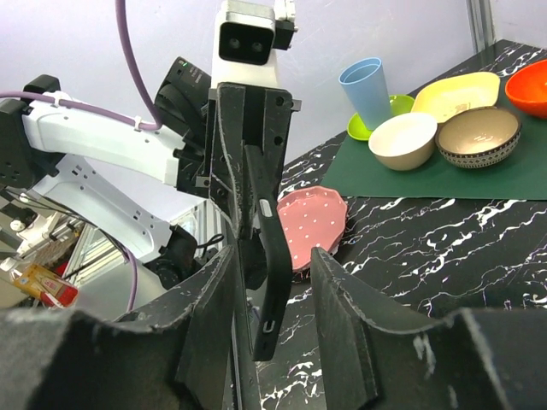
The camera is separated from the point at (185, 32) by 66 centimeters.
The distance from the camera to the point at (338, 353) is 8 centimeters.
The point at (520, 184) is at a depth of 47 centimeters.
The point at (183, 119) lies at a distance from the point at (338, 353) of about 32 centimeters.
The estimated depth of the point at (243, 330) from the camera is 55 centimeters.
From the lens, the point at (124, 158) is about 40 centimeters away.
